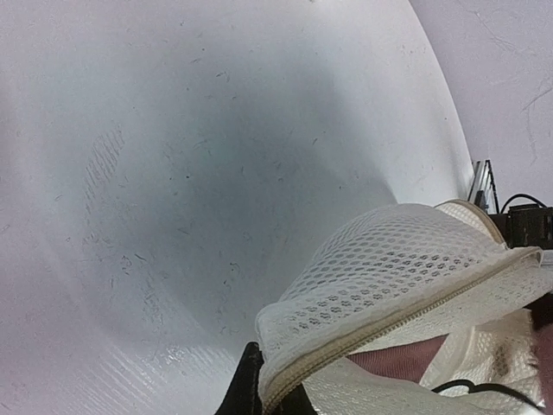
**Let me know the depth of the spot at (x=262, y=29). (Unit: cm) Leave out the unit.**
20.0

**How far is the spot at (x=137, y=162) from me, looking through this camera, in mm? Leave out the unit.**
143

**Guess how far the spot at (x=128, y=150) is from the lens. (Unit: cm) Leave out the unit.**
14.0

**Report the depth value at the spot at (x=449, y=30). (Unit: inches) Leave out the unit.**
16.7

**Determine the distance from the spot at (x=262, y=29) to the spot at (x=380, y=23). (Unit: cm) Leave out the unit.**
22.1

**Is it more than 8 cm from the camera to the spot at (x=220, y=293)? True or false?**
true

